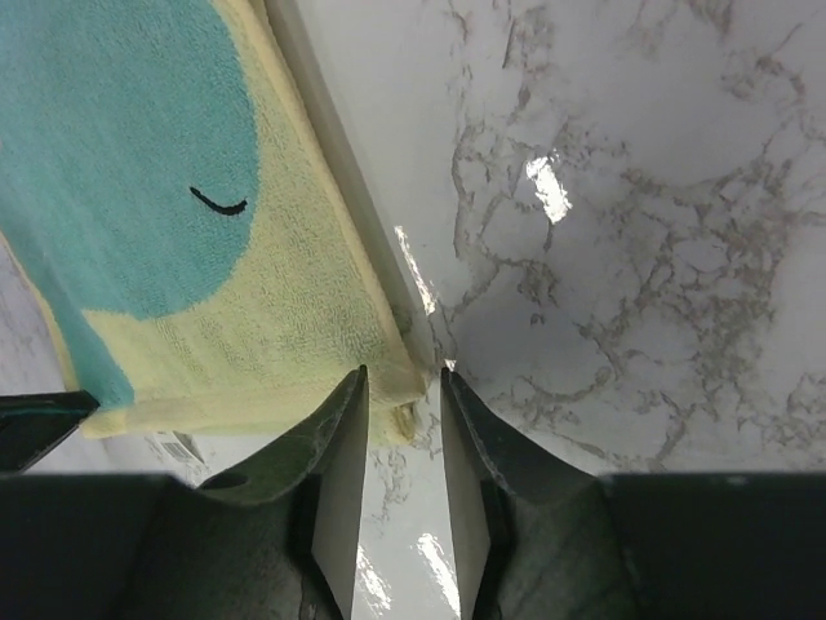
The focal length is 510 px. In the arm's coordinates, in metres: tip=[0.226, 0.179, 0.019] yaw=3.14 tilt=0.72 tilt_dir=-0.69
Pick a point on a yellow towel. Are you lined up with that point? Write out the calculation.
Yellow towel: at (245, 358)
Going straight down, the gripper lands at: (411, 375)
Offset right in the image ~ -0.074 m
Offset up in the image ~ -0.016 m, after correcting for the viewing angle (in raw pixels, the point is above the landing spot)
Image right, in the arm's axes = (cos(yaw), sin(yaw)) = (cos(3.14), sin(3.14)) = (-1.000, 0.002)
Image up, in the arm's axes = (-sin(yaw), cos(yaw)) = (-0.002, -1.000)
Move = offset right * image right + offset up * image up = -0.074 * (-1.000, 0.002) + (-0.016) * (-0.002, -1.000) = (0.074, 0.016) m
Target = tip + move = (0.226, 0.179) + (0.074, 0.016) = (0.300, 0.195) m
Distance to move = sqrt(0.074**2 + 0.016**2) = 0.076 m
Lined up (within 0.02 m)? 0.076 >= 0.02, so no
